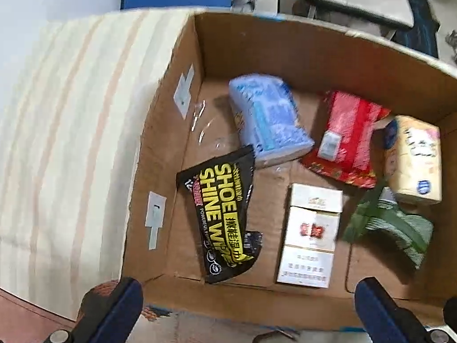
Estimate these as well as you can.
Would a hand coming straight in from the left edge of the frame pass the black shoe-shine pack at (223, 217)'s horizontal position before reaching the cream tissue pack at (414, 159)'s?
Yes.
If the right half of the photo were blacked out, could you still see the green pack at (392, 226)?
No.
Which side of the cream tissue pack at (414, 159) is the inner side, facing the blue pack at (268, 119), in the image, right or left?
Left.
